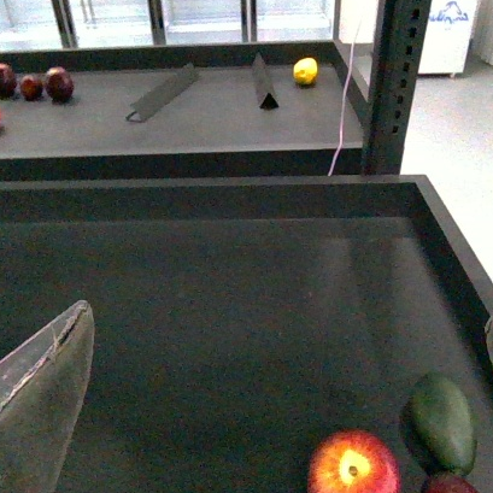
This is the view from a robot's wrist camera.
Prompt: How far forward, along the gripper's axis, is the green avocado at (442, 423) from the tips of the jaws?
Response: 0.219 m

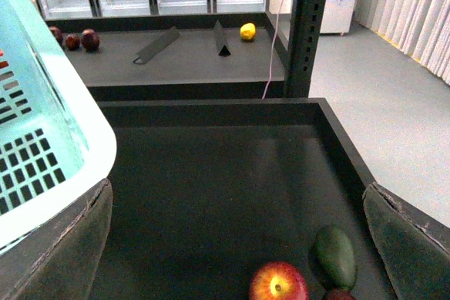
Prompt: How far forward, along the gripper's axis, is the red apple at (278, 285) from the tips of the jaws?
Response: 0.165 m

